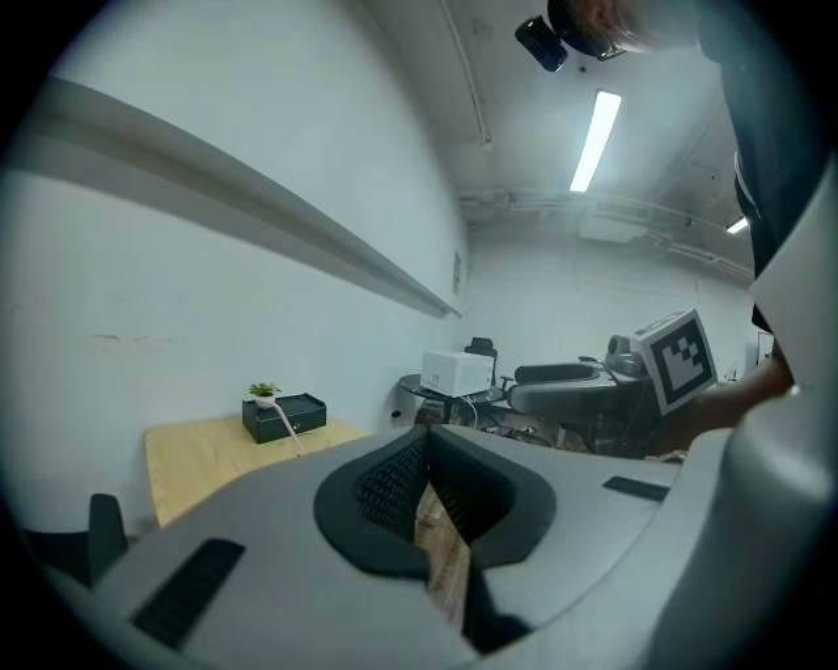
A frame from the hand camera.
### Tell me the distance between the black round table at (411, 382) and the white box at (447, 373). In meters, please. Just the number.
0.369

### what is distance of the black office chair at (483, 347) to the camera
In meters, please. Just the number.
2.733

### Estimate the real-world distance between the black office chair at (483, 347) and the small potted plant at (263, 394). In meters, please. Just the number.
2.620

